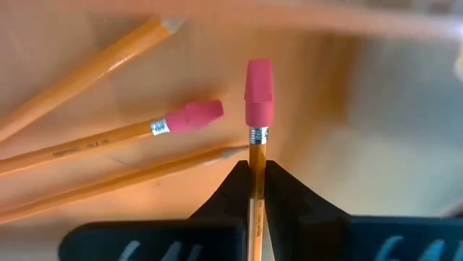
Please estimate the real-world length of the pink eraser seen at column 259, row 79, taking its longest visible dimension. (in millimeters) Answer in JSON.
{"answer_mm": 24}
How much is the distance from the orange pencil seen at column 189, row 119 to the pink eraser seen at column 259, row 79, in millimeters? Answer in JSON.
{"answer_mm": 35}
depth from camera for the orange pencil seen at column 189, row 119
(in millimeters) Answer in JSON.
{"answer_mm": 100}
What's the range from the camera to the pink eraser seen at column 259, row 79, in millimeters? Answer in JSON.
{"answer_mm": 82}
